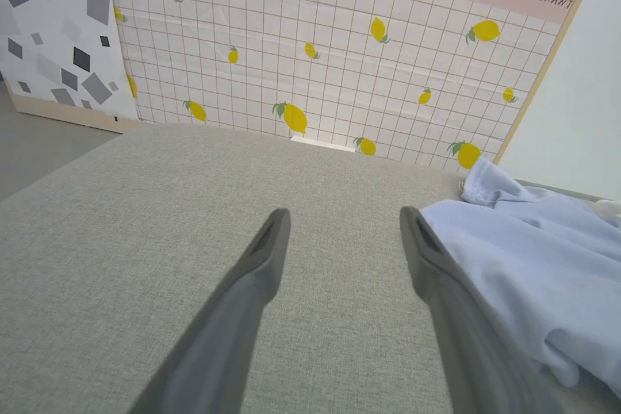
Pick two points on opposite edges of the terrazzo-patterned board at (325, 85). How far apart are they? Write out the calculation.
Physical size ≈ 126.5 cm
Edge pixels: (136, 85), (532, 85)
Size in pixels = 532 − 136 = 396 px
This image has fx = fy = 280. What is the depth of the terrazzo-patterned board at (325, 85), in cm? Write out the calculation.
Depth = focal length × physical size ÷ size in pixels = 280 × 126.5 ÷ 396 = 89.4 cm
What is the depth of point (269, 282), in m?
0.08
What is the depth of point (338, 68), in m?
0.83
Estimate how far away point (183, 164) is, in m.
0.34
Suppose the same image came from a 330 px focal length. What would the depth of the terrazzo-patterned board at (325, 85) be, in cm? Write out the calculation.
Depth = focal length × physical size ÷ size in pixels = 330 × 126.5 ÷ 396 = 105.4 cm
